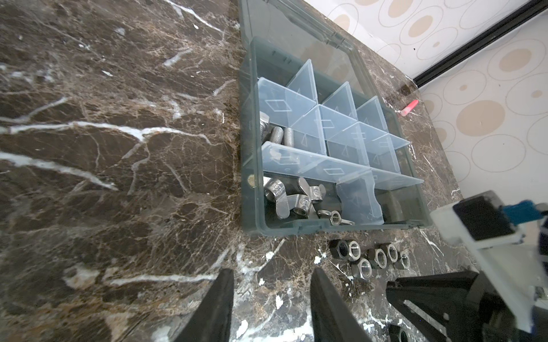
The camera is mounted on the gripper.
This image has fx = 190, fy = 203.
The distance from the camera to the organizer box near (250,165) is 17.5 cm.
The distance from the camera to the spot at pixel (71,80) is 15.2 cm.
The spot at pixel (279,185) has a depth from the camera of 20.1 cm.
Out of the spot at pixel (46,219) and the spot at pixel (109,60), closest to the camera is the spot at pixel (46,219).
